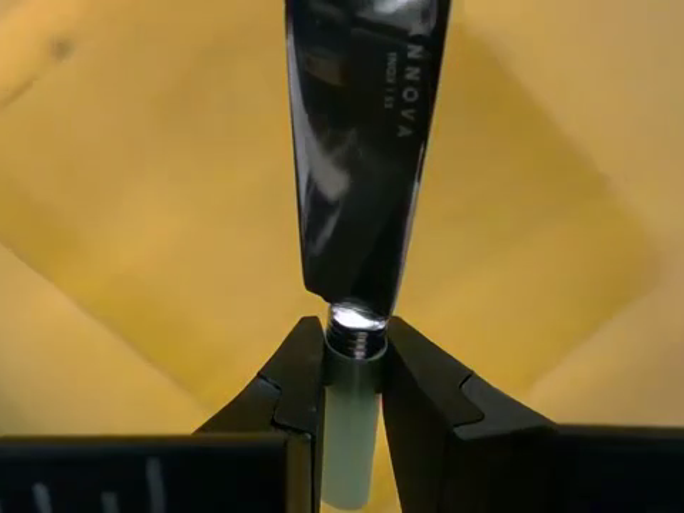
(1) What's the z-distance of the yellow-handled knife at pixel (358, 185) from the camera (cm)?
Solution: 7.4 centimeters.
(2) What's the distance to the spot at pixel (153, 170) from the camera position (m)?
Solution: 0.153 meters.
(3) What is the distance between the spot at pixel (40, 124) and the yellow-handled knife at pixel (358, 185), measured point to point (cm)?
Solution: 12.9 centimeters.
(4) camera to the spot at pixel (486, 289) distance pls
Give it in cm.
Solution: 17.6 centimeters.
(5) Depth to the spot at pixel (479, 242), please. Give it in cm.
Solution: 17.1 centimeters.
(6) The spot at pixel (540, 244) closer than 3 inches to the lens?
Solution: Nope.
